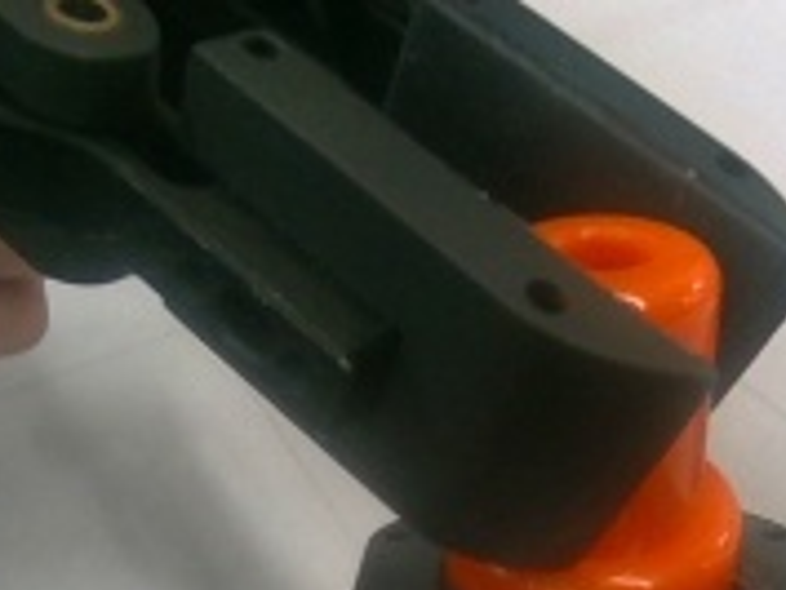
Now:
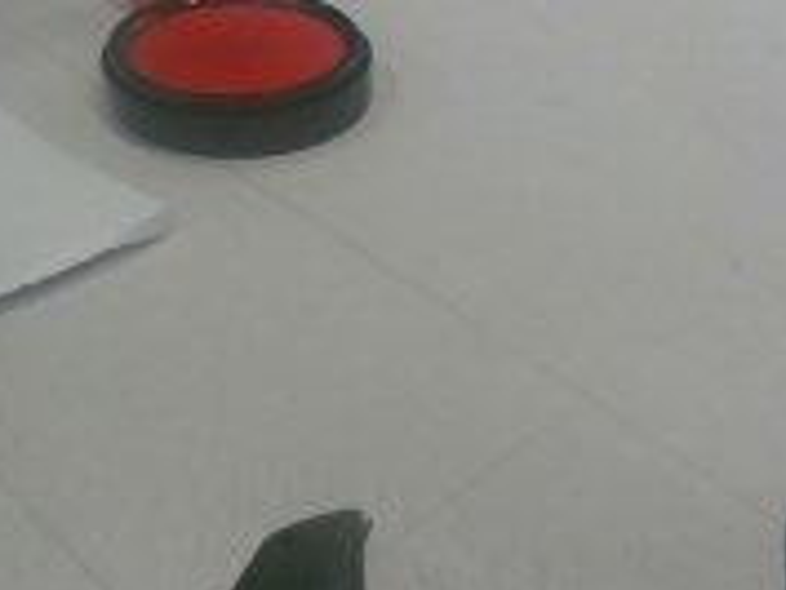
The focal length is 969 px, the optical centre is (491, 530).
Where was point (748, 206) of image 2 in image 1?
out of view
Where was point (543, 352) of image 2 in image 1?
out of view
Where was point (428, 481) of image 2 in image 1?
out of view
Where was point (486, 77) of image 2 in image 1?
out of view
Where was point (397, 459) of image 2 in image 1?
out of view
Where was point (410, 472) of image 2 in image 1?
out of view
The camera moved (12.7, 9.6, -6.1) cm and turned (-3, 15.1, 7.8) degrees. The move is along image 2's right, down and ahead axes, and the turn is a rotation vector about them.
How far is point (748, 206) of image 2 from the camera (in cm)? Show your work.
In image 1: out of view, so can't triangulate
Estimated depth: about 23.7 cm
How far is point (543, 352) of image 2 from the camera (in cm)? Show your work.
In image 1: out of view, so can't triangulate
Estimated depth: about 19.7 cm
